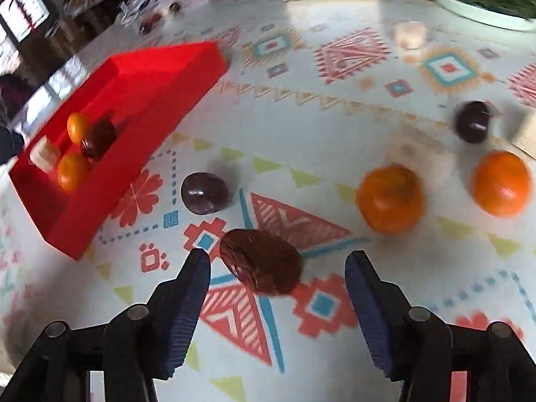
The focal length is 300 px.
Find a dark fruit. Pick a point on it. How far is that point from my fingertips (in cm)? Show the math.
Where the fingertips would meet: pixel (278, 260), depth: about 12.9 cm
Dark fruit: pixel (204, 192), depth: about 16.7 cm
Forward = object depth - fingertip depth = 16.7 - 12.9 = 3.8 cm
Right of the fingertips: about -4.2 cm
Down from the fingertips: about -2.9 cm
Total distance = sqrt(forward^2 + right^2 + down^2) = sqrt(3.8^2 + (-4.2)^2 + (-2.9)^2) = 6.4 cm
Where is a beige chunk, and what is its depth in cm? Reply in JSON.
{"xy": [410, 36], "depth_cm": 22.3}
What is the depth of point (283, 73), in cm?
25.7
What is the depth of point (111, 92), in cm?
36.0
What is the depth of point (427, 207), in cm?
14.3
